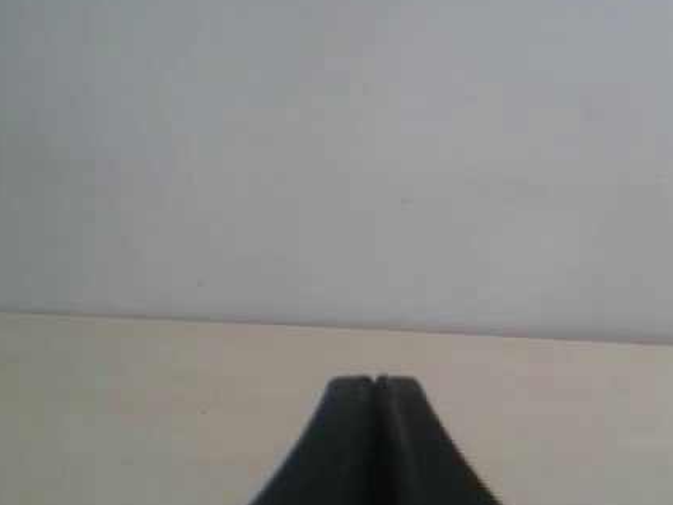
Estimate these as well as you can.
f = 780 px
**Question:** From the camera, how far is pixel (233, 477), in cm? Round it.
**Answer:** 51 cm

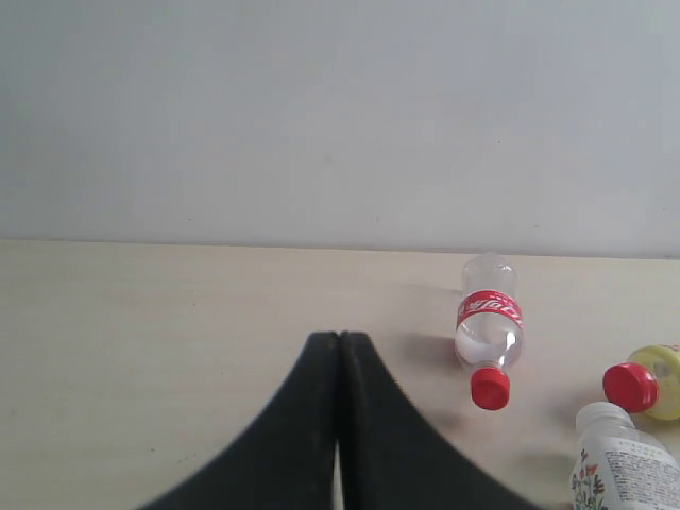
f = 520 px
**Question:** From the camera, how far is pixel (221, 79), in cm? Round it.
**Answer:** 64 cm

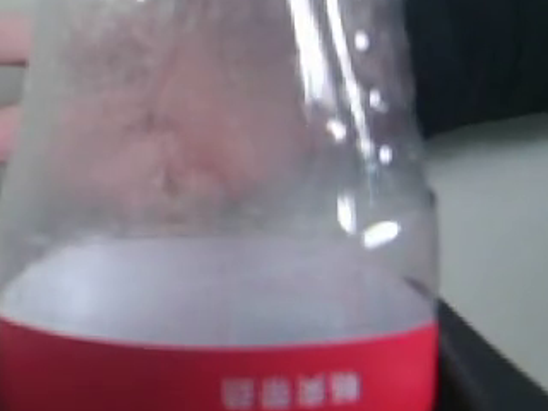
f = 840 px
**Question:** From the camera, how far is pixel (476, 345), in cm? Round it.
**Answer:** 10 cm

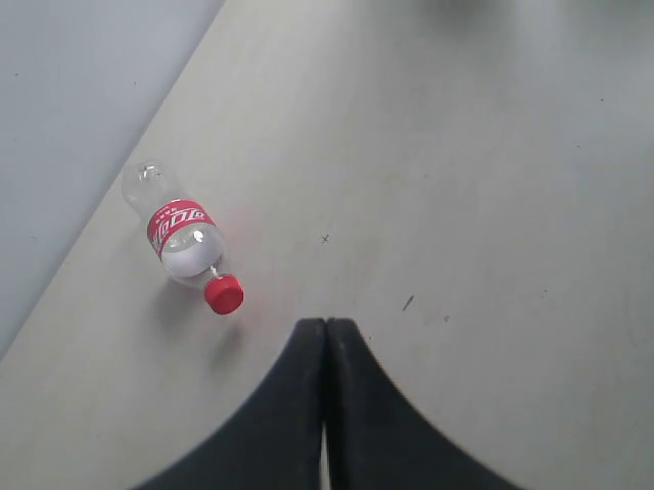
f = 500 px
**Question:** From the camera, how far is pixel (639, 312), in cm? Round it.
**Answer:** 30 cm

